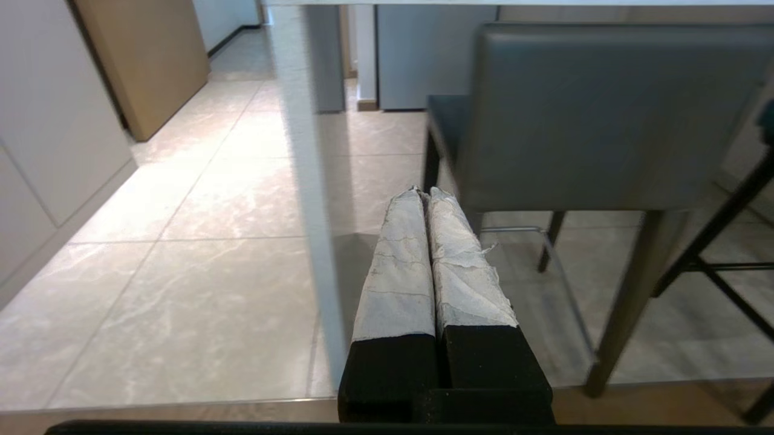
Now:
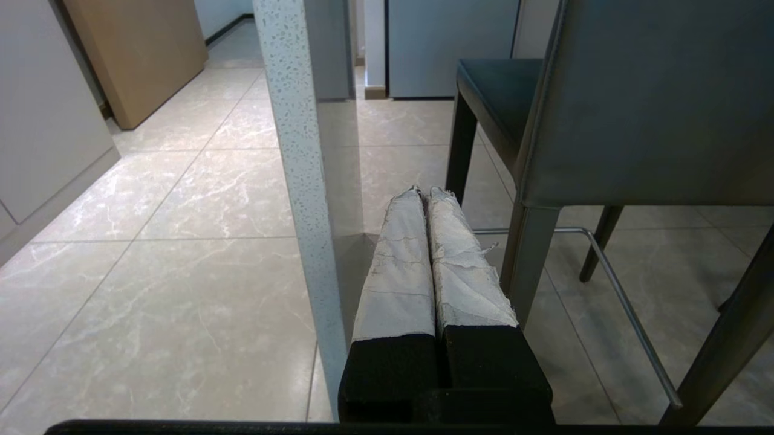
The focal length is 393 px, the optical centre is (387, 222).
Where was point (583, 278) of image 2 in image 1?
[540, 269]
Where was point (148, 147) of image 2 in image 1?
[162, 157]
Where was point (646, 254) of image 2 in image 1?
[596, 249]
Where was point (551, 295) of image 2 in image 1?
[513, 283]
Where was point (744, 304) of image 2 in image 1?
[630, 281]
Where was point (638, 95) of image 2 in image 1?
[524, 142]
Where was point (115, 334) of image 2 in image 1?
[149, 318]
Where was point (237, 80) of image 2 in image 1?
[239, 92]
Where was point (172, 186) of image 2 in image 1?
[187, 193]
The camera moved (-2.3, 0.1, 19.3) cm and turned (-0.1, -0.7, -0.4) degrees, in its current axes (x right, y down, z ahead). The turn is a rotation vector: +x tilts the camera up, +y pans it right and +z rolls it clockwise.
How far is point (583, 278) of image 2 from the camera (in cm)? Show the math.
Same point in image 1: (540, 269)
Lens distortion: small
With the camera's turn undone = (540, 269) rotated by (0.1, 0.7, 0.4) degrees = (545, 270)
Shift in x = 545 - 583 = -38 px
Pixels from centre = 545 - 387 = 158 px
Depth = (focal length × move right - pixels from centre × move ahead) / shift = (393 × (-2.3) - 158 × 19.3) / (-38) = (-903.9 - 3049.4) / (-38) = -3953.3 / (-38) = 104.0 cm
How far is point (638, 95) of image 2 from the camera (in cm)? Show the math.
Same point in image 1: (524, 142)
Lens distortion: small
With the camera's turn undone = (524, 142) rotated by (0.1, 0.7, 0.4) degrees = (530, 142)
Shift in x = 530 - 638 = -108 px
Pixels from centre = 530 - 387 = 143 px
Depth = (focal length × move right - pixels from centre × move ahead) / shift = (393 × (-2.3) - 143 × 19.3) / (-108) = (-903.9 - 2759.9) / (-108) = -3663.8 / (-108) = 33.9 cm
